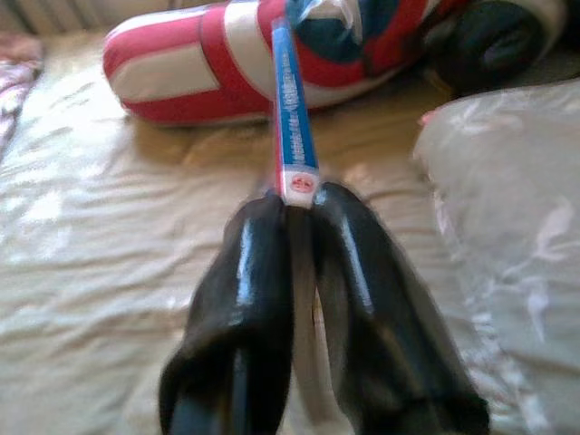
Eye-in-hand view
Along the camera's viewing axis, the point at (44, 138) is 0.81 m out.
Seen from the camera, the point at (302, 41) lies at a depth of 0.59 m.
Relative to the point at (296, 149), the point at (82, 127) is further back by 0.72 m.
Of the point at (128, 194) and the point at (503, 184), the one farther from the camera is the point at (128, 194).
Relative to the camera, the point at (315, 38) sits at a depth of 0.59 m.
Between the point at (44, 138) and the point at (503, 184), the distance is 0.89 m.
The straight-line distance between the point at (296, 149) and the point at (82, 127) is 0.87 m.
